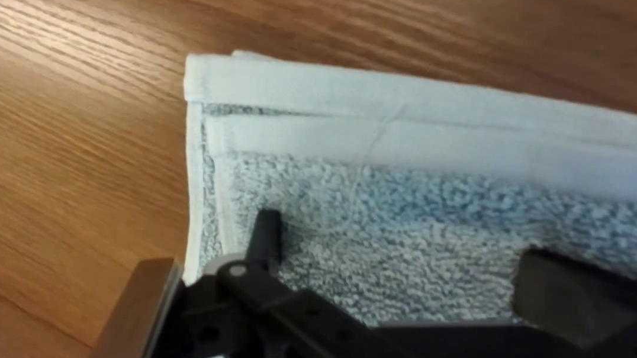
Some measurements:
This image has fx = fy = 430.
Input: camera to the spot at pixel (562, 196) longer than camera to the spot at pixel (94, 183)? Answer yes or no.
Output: no
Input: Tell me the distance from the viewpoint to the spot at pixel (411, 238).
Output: 0.149 meters
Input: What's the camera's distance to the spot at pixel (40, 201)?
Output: 0.233 meters
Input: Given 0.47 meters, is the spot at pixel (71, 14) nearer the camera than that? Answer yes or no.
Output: yes
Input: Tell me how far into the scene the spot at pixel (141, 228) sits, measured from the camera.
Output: 0.208 meters
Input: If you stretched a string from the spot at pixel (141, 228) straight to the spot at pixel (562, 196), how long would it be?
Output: 0.177 meters
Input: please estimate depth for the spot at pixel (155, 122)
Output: 0.189 meters
